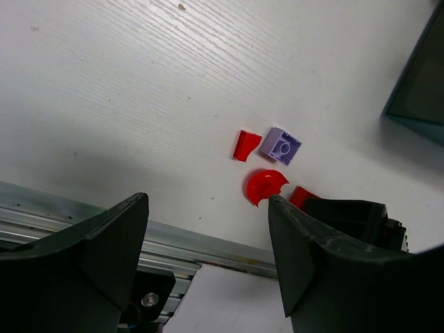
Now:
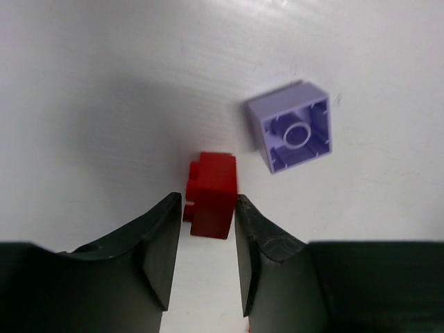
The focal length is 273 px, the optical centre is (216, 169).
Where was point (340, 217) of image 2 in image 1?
[310, 22]
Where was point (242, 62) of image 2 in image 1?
out of view
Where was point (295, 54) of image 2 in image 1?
out of view
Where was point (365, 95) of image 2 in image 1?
out of view
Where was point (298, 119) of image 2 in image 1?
moved
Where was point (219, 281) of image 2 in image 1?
[222, 60]
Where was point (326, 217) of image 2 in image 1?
[301, 17]
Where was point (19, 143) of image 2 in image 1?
out of view
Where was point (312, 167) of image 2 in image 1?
out of view
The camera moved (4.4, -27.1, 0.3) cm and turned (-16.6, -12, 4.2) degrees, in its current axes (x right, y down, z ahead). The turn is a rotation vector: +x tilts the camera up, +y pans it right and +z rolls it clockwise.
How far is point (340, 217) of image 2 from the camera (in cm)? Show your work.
In image 1: (310, 22)
Lens distortion: small
Corrected for the turn = (310, 22) rotated by (16.6, 12, -4.2) degrees = (398, -144)
Parallax in y = -144 - 217 = -361 px
Pixels from centre = -144 - 169 = -313 px
Depth = (focal length · move down - pixels from centre · move ahead) / parallax = (273 · (-27.1) - (-313) · 0.3) / (-361) = (-7398.3 - (-93.9)) / (-361) = -7304.4 / (-361) = 20.2 cm
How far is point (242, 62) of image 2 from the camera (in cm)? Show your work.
In image 1: out of view, so can't triangulate
Depth by eye ≈ 12.3 cm
